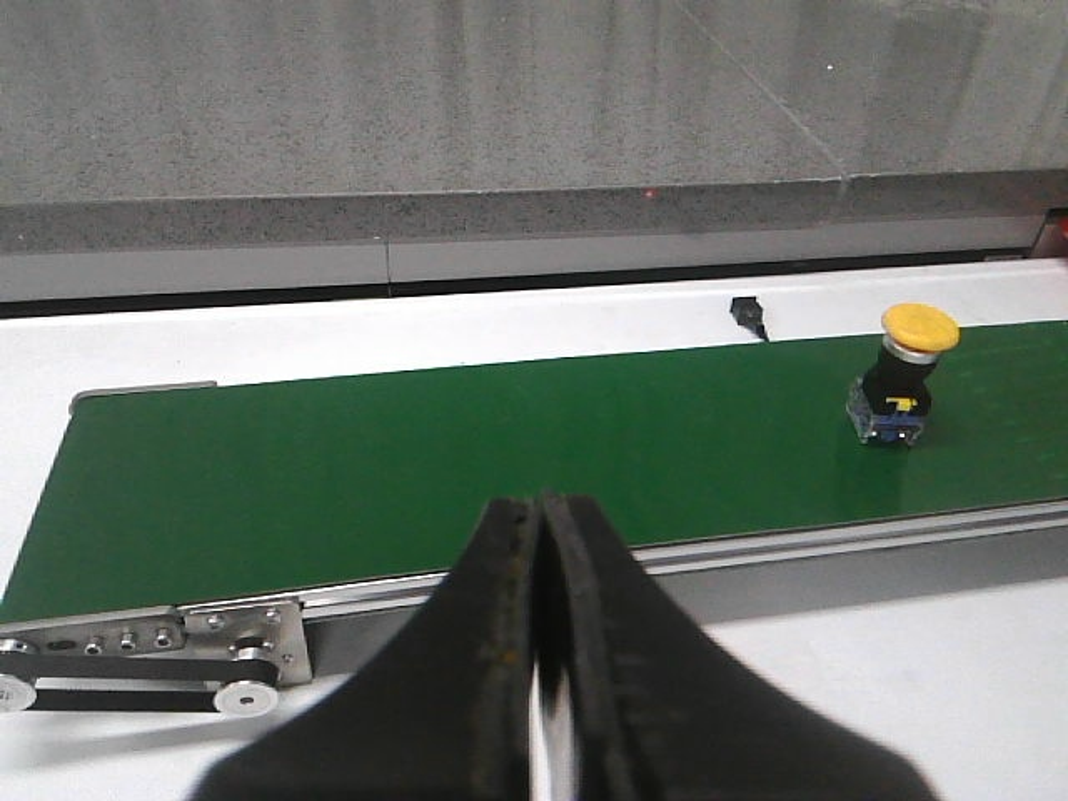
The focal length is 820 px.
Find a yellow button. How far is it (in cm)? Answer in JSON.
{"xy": [918, 326], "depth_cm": 42.4}
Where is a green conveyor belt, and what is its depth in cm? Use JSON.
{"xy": [187, 496], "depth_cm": 41.3}
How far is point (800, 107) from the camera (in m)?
0.78
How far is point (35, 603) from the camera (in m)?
0.36
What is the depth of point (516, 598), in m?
0.09
